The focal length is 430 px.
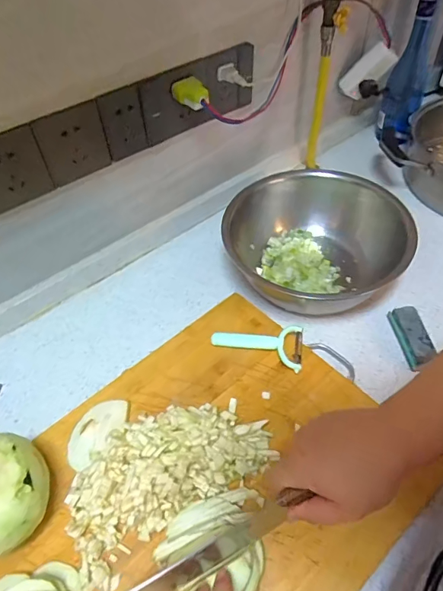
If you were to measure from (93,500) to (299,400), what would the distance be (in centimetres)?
25.9

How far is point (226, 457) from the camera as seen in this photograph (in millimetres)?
464

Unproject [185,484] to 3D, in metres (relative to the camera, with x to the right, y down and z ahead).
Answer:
(-0.038, 0.198, 0.446)

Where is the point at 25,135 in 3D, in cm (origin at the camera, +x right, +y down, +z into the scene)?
(-23.1, -18.8, 50.2)

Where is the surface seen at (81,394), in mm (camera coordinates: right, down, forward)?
(-188, 134, 574)

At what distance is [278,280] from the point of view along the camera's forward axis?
0.673 m

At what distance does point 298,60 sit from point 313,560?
73.0 cm

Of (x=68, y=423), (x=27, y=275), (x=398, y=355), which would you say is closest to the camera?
(x=68, y=423)

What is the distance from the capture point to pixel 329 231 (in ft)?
2.342

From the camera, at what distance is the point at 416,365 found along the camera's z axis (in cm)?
55.3

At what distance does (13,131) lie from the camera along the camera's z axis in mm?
491

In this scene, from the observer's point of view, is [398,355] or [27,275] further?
[27,275]

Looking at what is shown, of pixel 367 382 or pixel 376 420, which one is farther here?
pixel 367 382

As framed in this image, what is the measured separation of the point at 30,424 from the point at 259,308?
0.345 metres

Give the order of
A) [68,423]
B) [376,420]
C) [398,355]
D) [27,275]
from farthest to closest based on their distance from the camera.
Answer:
1. [27,275]
2. [398,355]
3. [68,423]
4. [376,420]

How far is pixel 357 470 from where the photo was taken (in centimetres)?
31.5

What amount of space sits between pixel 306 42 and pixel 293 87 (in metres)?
0.080

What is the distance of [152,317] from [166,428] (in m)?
0.216

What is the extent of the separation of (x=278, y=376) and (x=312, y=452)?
0.222 meters

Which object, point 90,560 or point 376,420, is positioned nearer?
point 376,420

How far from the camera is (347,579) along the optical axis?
406 millimetres

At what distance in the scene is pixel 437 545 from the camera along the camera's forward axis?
432 mm

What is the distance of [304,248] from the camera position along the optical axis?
0.695 meters
